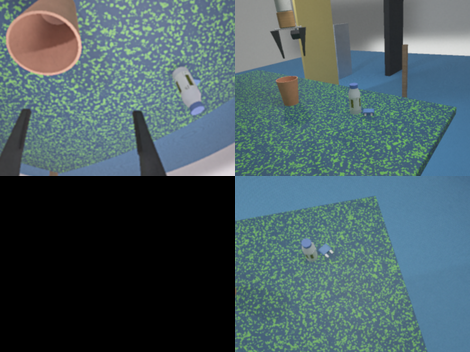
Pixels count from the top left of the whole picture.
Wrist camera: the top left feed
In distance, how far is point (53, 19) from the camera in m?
0.258

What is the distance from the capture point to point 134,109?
1.619 ft

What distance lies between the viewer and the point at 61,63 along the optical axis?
21.4cm

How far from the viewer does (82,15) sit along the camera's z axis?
0.874 feet

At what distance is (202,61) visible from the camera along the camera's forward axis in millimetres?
384

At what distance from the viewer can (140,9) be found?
271 mm

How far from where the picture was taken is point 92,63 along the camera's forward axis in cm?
34.8

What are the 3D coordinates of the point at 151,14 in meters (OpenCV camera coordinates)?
(0.062, -0.128, 0.280)

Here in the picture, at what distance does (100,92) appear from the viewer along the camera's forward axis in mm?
419

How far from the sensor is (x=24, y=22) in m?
0.192
